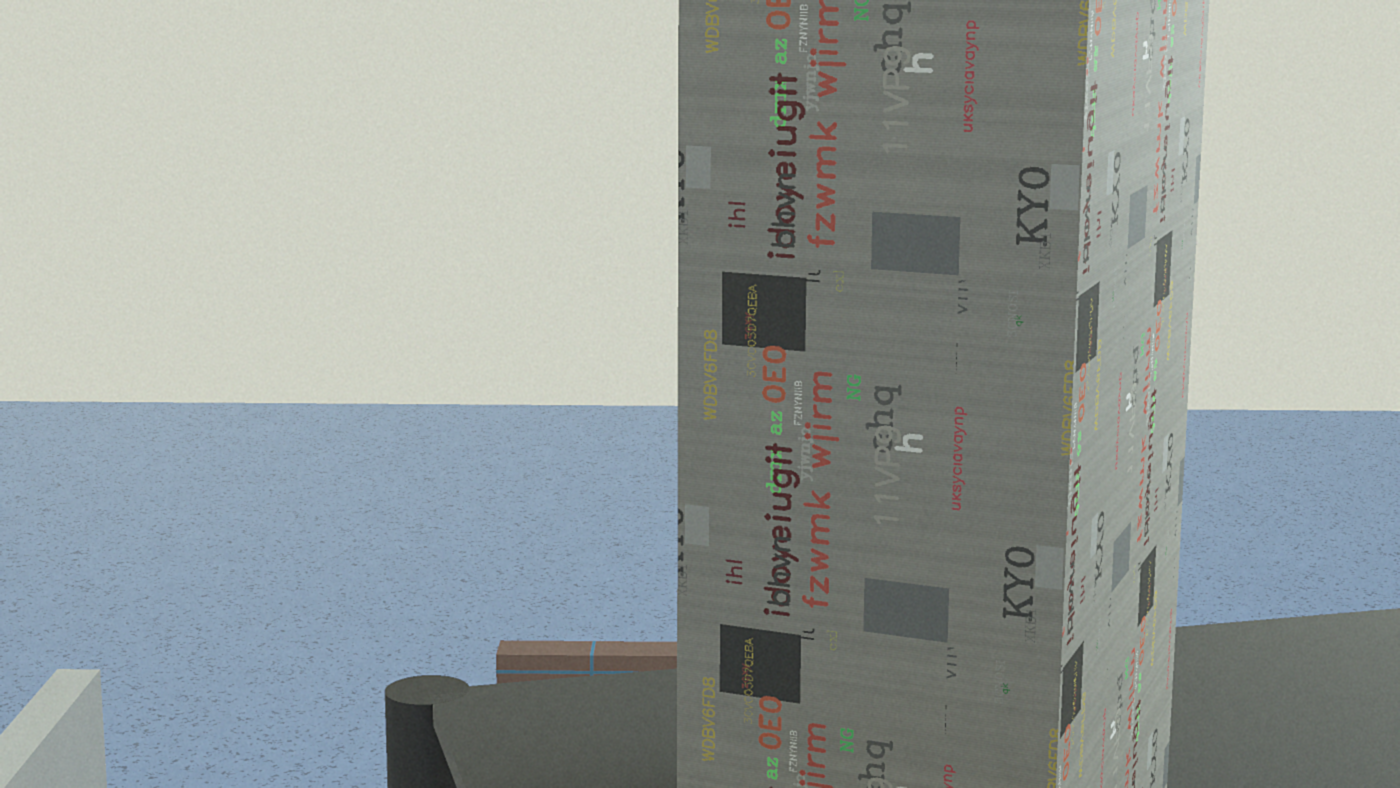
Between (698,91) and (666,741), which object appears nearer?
(698,91)

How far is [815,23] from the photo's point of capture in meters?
0.34

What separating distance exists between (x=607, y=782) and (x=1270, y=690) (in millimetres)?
162

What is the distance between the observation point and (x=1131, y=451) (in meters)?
0.38

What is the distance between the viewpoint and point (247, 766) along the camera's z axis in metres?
2.87

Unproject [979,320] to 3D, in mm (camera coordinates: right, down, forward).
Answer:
(43, -11, 339)

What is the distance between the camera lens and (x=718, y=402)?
1.177 ft

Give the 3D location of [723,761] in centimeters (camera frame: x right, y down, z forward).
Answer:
(0.4, 6.2, 37.2)

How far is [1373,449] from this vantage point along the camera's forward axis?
14.848 ft

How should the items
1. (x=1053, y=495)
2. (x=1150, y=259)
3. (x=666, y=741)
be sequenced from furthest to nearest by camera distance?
(x=666, y=741) > (x=1150, y=259) > (x=1053, y=495)

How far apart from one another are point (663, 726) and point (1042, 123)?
0.679ft

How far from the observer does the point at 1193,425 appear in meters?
4.72

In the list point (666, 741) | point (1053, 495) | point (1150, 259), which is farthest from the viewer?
point (666, 741)

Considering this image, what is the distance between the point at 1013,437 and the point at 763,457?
4.2cm

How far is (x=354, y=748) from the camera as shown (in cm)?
292.7

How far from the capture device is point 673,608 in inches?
137.96

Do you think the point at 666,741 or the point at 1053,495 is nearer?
the point at 1053,495

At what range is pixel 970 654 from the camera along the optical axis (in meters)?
0.35

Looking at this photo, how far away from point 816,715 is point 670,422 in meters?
4.37

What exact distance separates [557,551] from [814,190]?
11.424 feet

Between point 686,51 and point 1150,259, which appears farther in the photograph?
point 1150,259

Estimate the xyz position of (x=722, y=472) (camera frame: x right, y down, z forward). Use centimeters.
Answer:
(0.4, 1.3, 36.1)

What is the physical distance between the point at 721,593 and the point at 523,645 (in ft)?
2.19
